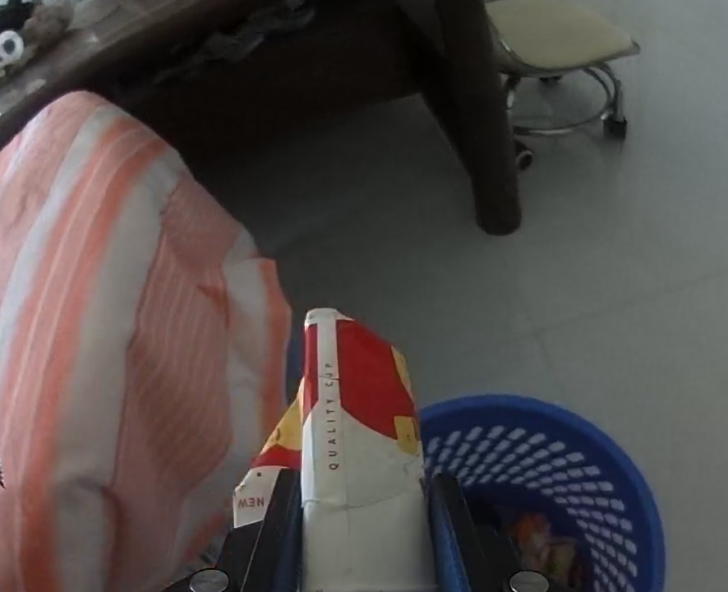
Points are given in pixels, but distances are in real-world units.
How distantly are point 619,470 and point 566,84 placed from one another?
35.98 inches

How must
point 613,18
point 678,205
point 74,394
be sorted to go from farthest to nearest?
point 613,18 → point 678,205 → point 74,394

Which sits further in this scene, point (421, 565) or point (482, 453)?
point (482, 453)

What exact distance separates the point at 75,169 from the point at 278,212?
2.021 ft

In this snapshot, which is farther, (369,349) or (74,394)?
(74,394)

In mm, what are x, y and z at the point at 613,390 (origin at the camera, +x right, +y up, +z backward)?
(316, -112, -579)

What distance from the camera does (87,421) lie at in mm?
179

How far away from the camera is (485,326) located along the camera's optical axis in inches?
26.71

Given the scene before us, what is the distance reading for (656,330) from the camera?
608mm

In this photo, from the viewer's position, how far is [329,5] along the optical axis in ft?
2.666

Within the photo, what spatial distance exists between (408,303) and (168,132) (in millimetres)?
521

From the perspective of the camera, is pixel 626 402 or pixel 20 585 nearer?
pixel 20 585

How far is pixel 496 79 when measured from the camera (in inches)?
22.93

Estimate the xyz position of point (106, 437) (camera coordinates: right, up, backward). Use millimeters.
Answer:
(-105, -55, -181)

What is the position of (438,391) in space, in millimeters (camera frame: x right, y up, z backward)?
(96, -122, -639)

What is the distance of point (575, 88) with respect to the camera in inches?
37.29

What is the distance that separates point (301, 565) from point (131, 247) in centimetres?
20.3

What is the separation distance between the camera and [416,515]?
103 millimetres

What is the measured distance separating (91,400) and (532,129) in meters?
0.802

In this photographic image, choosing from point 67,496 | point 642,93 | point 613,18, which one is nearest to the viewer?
point 67,496

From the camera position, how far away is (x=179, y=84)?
772 mm

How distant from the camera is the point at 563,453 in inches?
14.35

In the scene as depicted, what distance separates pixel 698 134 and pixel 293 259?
2.678ft
